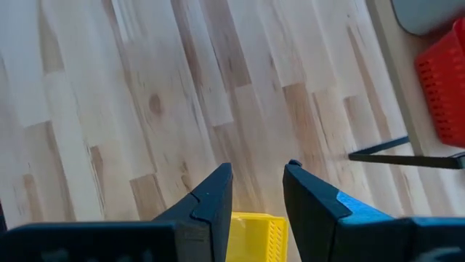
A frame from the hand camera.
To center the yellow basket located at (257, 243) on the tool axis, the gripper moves 2.0 cm to the right and 21.9 cm down.
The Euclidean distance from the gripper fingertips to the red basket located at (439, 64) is 20.5 cm.
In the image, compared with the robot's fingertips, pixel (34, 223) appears lower.
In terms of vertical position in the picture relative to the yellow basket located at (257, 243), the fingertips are further up.
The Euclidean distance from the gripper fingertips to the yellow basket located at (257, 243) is 27.8 cm.
